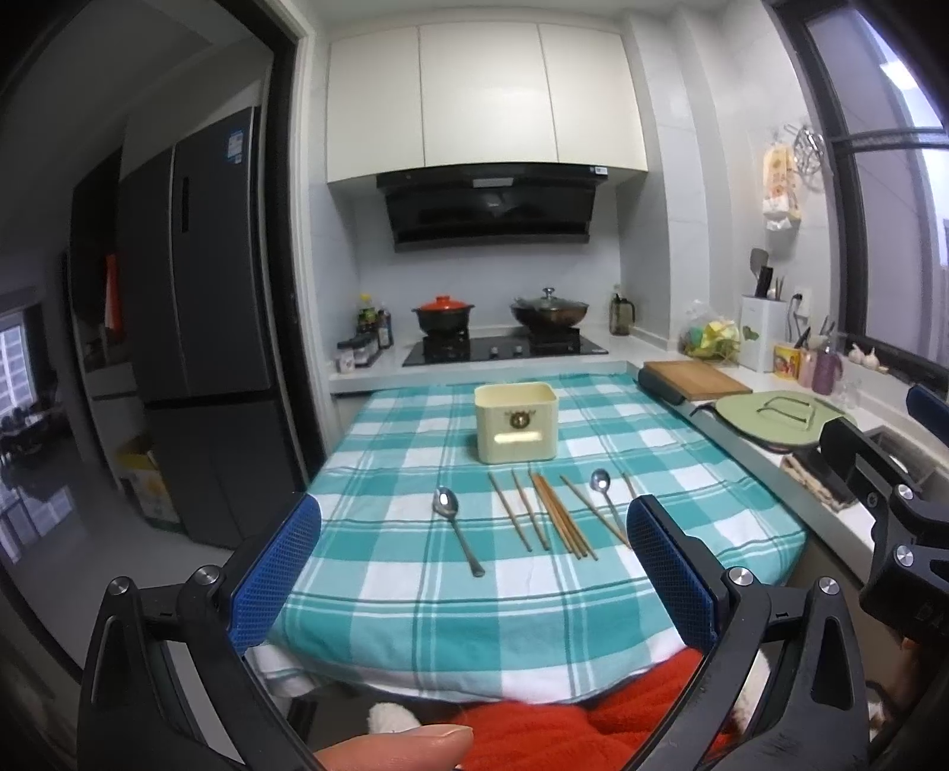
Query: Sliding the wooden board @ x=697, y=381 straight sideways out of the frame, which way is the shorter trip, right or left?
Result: right
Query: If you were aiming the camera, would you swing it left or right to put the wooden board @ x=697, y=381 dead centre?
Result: right
